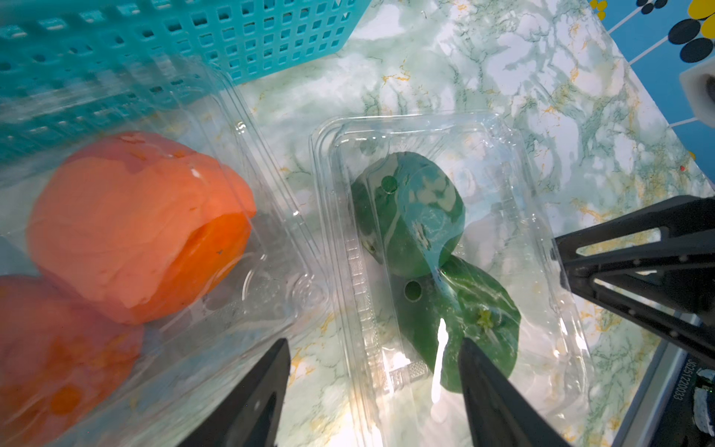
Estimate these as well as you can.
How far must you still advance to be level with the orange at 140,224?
Approx. 2.2 cm.

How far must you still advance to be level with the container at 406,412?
Approx. 3.2 cm.

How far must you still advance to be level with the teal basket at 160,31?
Approx. 6.1 cm.

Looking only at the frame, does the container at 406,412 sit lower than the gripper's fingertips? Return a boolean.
True.

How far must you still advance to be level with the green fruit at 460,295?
Approx. 4.9 cm.

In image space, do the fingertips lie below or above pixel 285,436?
Above.

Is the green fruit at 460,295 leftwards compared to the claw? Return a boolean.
false

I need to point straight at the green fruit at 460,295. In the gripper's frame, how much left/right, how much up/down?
5.4 cm right, then 2.2 cm down.

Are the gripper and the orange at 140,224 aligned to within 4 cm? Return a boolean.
false

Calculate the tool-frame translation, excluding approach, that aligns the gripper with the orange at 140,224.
8.9 cm left, then 4.0 cm up.

